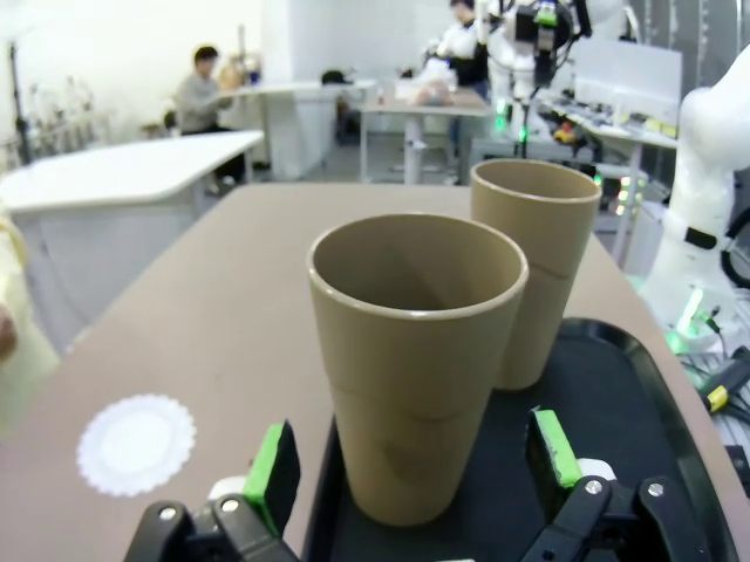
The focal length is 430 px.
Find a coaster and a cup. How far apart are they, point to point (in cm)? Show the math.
Coaster: at (136, 444), depth ≈ 26.7 cm
Cup: at (417, 292), depth ≈ 21.7 cm
Difference across the image ≈ 22.6 cm
Depth difference = 26.7 − 21.7 = 5.0 cm
Distance = √(difference across the image² + depth difference²) = √(22.6² + 5.0²) = 23.1 cm
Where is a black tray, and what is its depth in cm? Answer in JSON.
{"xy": [602, 385], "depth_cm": 31.2}
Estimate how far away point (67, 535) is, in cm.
19.2
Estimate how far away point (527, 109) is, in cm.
171.9
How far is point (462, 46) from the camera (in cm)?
173.9
